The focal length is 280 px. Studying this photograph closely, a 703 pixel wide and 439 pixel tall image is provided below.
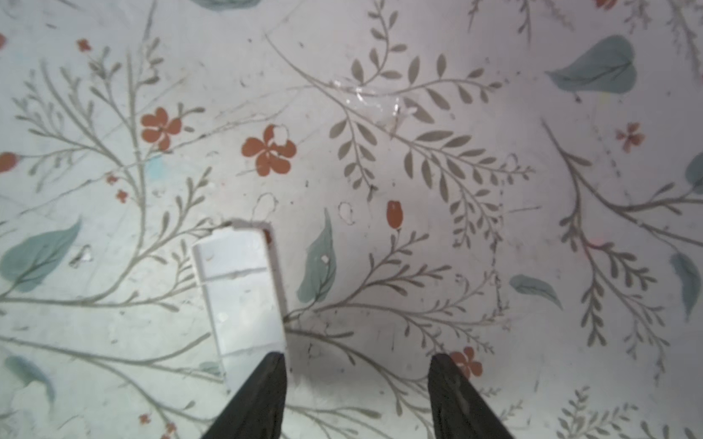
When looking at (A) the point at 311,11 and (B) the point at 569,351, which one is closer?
(A) the point at 311,11

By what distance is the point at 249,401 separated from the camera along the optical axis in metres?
0.072

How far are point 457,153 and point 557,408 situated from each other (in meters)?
0.107

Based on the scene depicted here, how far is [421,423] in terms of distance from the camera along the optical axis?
11.4 centimetres

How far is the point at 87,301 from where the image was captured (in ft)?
0.329

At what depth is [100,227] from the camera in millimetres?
97

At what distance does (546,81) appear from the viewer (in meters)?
0.098

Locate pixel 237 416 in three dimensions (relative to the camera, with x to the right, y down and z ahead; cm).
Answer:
(-2.7, 4.3, 6.8)

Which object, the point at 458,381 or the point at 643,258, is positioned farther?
the point at 643,258

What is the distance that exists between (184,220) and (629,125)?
0.540 feet

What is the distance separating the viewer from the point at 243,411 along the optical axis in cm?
7.0

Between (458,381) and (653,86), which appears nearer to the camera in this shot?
(458,381)

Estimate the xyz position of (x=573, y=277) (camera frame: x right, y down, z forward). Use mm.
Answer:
(87, 21, 109)

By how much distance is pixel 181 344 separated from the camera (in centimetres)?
10.4

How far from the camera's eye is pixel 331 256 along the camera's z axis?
0.103m

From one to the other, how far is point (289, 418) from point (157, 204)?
8.8 centimetres

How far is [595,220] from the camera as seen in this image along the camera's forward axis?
10.6 cm

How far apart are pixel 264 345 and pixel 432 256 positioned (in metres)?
0.069

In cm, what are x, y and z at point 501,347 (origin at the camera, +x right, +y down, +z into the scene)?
(5.9, 4.7, 11.1)

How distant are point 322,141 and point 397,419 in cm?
10.4

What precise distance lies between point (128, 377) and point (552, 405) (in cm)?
16.3
